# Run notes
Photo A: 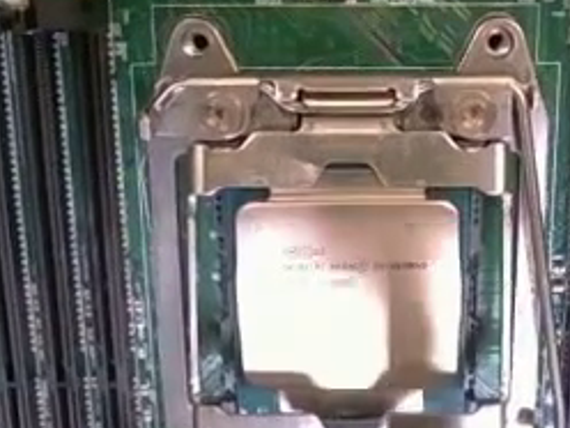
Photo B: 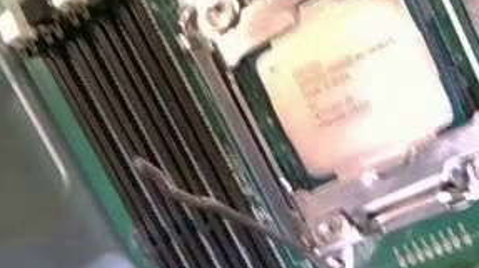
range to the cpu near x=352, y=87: 6.9 inches
